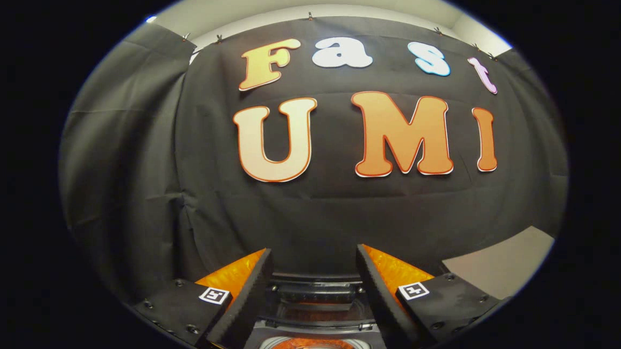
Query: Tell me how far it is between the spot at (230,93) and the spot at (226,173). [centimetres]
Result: 39.3 centimeters
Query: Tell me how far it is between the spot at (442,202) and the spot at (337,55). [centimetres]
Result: 74.8 centimeters
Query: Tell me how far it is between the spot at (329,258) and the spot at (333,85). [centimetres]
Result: 70.6 centimeters
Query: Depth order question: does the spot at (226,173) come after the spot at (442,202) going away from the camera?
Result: yes
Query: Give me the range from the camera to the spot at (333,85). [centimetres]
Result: 54.4 centimeters
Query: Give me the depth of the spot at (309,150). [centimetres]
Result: 55.5 centimeters
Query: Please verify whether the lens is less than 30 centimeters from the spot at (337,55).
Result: no
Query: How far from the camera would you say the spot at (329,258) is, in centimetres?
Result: 57.2 centimeters
